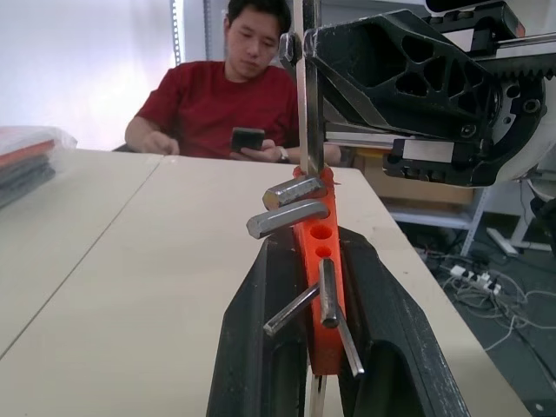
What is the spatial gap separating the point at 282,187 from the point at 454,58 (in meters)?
0.058

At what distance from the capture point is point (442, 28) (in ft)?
0.386

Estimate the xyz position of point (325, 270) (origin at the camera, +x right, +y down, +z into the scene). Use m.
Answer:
(0.009, 0.012, 0.067)

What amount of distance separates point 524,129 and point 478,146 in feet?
0.057

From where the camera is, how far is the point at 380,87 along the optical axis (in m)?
0.077

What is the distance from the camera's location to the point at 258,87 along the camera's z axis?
979 millimetres

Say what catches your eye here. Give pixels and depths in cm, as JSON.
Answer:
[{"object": "hex key holder", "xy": [318, 203], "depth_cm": 7.8}, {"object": "loose hex key", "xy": [308, 104], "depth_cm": 7.7}, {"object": "red shirt", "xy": [230, 95], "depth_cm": 97.6}]

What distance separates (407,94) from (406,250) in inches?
15.08

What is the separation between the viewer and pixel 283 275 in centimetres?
7.0

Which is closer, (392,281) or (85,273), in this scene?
(392,281)

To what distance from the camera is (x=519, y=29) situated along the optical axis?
0.112 m

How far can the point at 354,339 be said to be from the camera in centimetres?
6.2

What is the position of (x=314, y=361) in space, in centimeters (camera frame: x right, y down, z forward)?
(0.7, 2.9, 6.6)

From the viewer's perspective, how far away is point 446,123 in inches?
4.01

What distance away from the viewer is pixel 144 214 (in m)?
0.442

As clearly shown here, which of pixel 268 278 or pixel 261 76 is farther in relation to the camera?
pixel 261 76

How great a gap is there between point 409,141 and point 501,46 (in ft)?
0.129

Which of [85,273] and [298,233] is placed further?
[85,273]
